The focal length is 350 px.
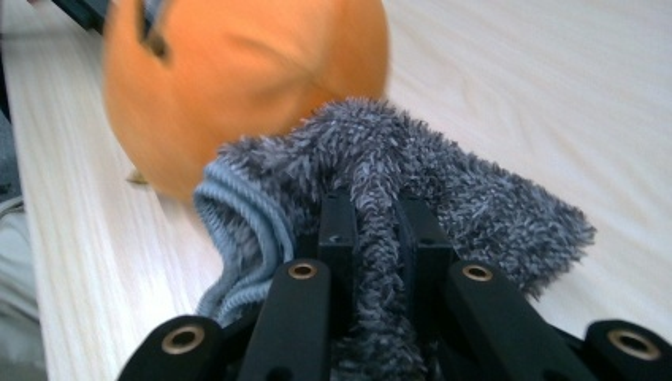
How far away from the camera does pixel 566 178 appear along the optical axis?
0.554 ft

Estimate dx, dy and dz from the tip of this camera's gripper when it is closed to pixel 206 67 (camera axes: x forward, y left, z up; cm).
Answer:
(0.9, 5.4, 5.0)

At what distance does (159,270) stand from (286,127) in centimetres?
9.0

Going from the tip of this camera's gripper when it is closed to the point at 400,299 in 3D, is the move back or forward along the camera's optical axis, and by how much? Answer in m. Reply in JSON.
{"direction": "back", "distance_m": 0.032}

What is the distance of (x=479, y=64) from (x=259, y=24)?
167 mm

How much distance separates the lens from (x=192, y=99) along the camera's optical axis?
125 millimetres

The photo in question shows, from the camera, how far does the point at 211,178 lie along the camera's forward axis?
10.1 cm

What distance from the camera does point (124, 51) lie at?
0.415 ft

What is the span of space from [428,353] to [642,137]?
0.188 m

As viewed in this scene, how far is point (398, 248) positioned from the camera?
0.283 ft

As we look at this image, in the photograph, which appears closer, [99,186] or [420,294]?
[420,294]

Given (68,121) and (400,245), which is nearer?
(400,245)

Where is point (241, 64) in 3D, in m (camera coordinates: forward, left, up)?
(0.120, 0.033, 0.044)

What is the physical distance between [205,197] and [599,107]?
0.720 ft

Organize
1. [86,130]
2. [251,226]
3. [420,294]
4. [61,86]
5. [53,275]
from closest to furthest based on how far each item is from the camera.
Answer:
1. [420,294]
2. [251,226]
3. [53,275]
4. [86,130]
5. [61,86]

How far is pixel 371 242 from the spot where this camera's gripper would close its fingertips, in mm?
26

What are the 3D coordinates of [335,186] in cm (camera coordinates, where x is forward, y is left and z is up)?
(10.9, 0.0, 0.1)

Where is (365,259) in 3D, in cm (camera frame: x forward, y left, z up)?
(8.5, -0.7, -1.7)

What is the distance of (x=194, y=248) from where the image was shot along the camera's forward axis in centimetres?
15.7

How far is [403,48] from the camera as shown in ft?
0.803

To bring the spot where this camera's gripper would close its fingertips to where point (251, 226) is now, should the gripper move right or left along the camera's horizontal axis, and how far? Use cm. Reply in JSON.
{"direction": "left", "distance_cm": 3.3}

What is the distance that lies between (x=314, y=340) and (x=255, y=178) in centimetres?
5.6

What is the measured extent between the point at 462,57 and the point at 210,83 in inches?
7.08

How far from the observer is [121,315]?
5.53 inches

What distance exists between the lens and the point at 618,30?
24.3cm

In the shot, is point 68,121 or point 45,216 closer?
point 45,216

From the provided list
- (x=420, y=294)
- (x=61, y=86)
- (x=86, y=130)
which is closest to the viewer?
(x=420, y=294)
